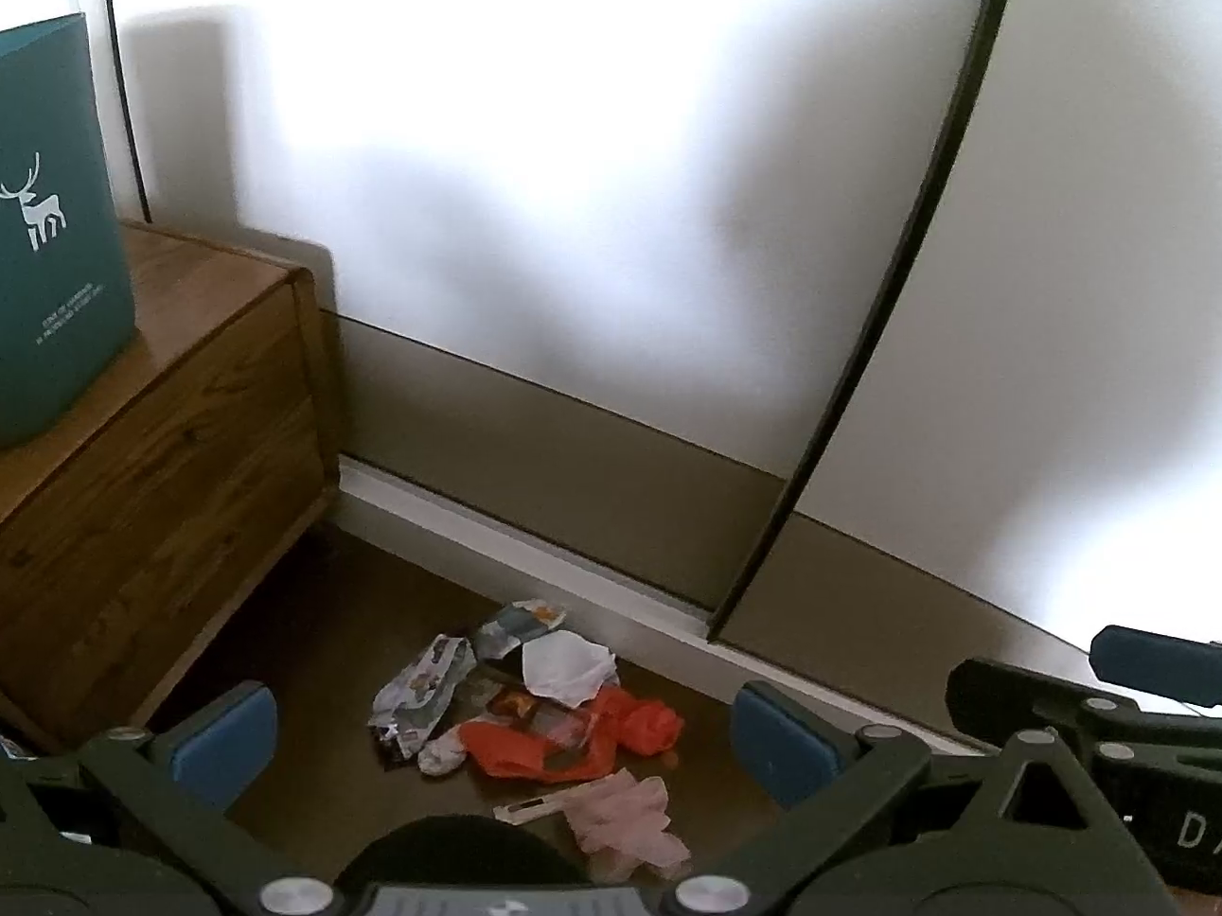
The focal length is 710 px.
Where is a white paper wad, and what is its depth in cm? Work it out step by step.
Position in the image: (563, 666)
Endpoints: (521, 652), (607, 684)
Size in pixels = √((607 - 521)² + (684 - 652)²) = 92 px
True size ≈ 13.7 cm
Distance from the camera = focal length × true size / size in pixels = 710 × 13.7 / 92 = 105.7 cm
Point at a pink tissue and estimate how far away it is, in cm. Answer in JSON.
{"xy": [628, 820], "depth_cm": 89.0}
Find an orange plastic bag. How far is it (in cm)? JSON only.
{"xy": [640, 724], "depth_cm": 98.2}
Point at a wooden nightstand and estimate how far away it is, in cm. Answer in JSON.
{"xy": [135, 494], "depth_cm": 67.0}
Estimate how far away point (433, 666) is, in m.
1.011
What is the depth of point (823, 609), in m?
0.811
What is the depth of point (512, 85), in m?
0.500
